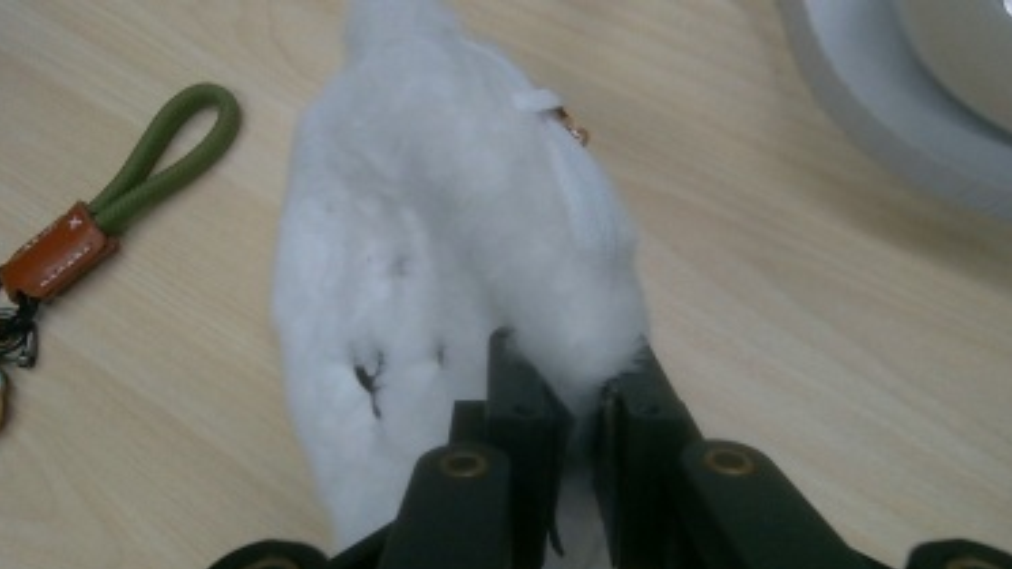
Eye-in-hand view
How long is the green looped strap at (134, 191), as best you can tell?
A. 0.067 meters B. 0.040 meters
A

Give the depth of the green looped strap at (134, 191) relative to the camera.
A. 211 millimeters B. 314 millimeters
A

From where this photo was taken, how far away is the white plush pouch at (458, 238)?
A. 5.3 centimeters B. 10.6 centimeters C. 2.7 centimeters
B

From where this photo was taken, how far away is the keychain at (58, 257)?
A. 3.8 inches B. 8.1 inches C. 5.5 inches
B

